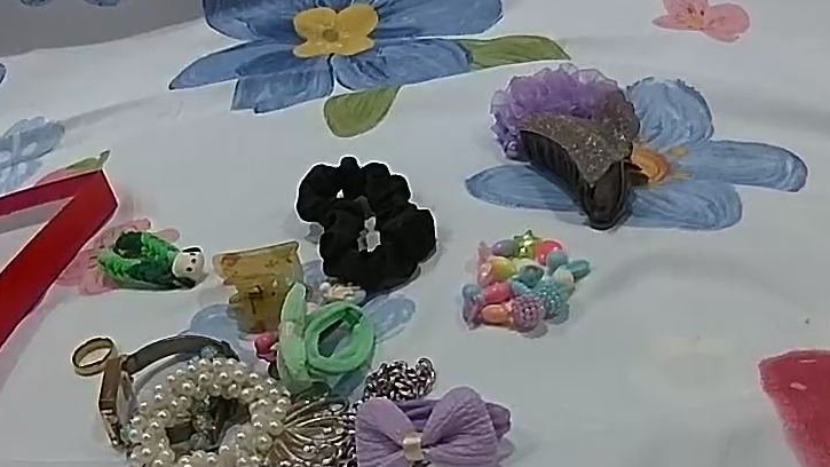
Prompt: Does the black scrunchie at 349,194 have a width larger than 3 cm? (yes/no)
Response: Yes.

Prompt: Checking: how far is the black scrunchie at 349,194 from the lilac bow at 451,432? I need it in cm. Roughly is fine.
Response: About 18 cm.

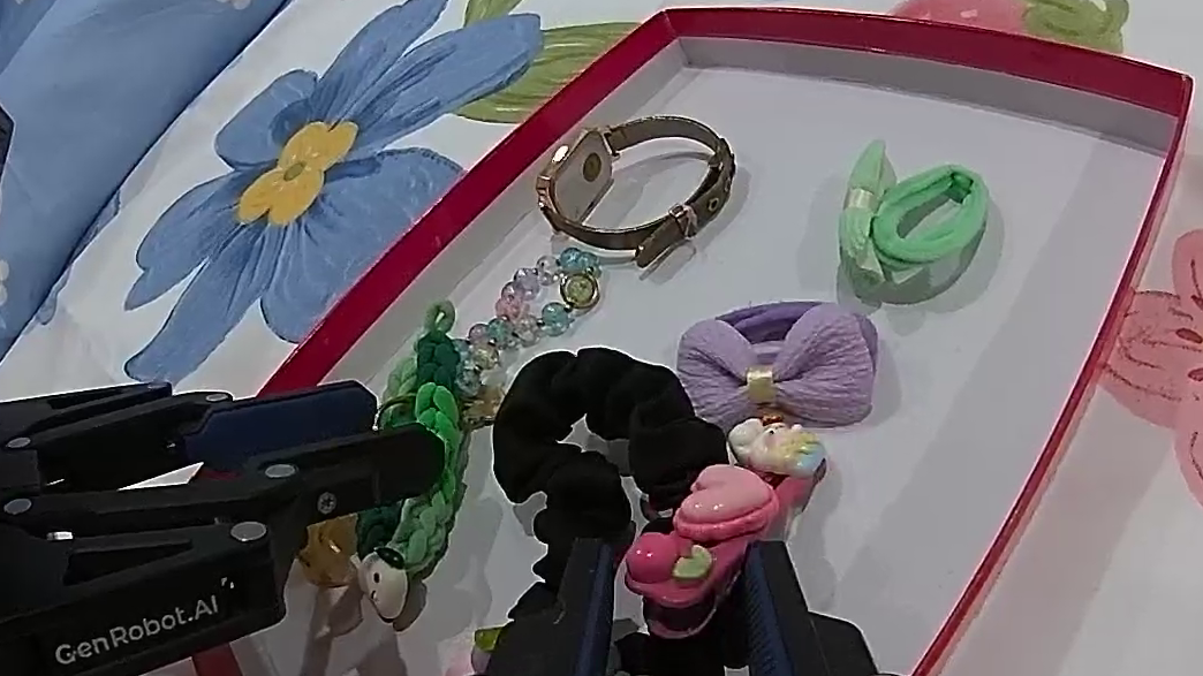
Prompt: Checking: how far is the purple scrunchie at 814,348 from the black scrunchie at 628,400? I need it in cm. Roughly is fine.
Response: About 4 cm.

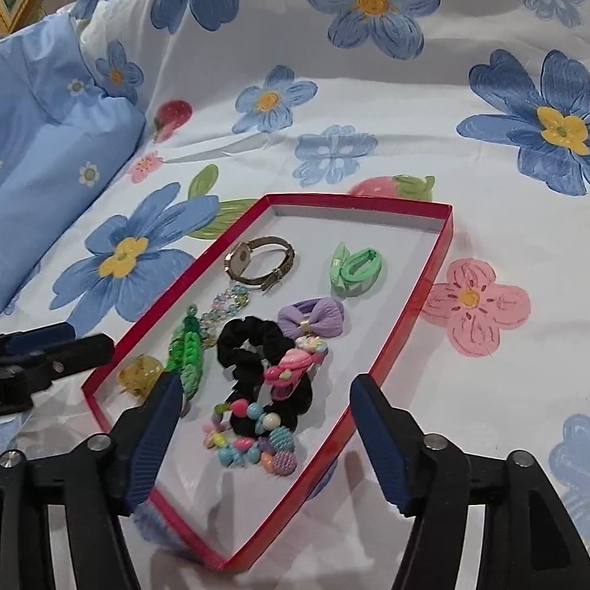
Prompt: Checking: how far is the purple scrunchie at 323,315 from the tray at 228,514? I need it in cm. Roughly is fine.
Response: About 14 cm.

